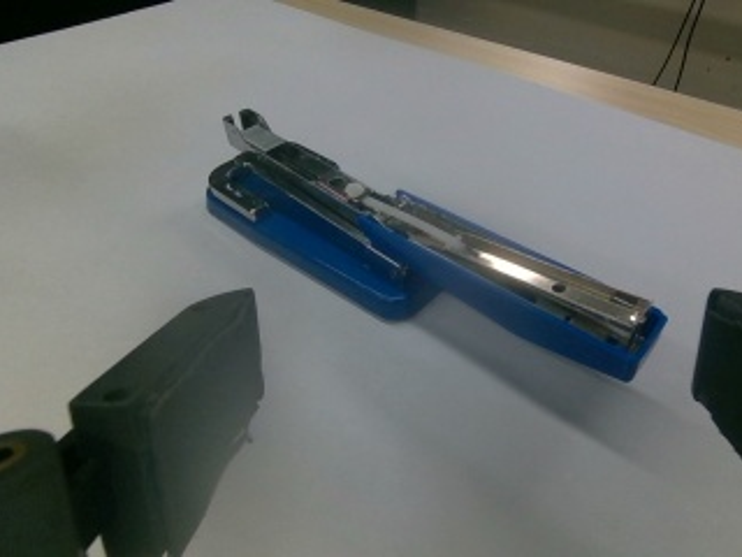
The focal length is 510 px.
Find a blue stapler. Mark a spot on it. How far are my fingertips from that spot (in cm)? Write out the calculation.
Where the fingertips would meet: at (470, 307), depth ≈ 11.2 cm
Blue stapler: at (386, 247), depth ≈ 19.6 cm
Forward = object depth − fingertip depth = 19.6 − 11.2 = 8.4 cm
Right of the fingertips ≈ -2.6 cm
Down from the fingertips ≈ -1.8 cm
Straight-line distance = √(forward² + right² + down²) = √(8.4² + (-2.6)² + (-1.8)²) = 9.0 cm
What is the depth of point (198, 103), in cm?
34.0
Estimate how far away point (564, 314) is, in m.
0.154
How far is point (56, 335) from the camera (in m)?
0.195
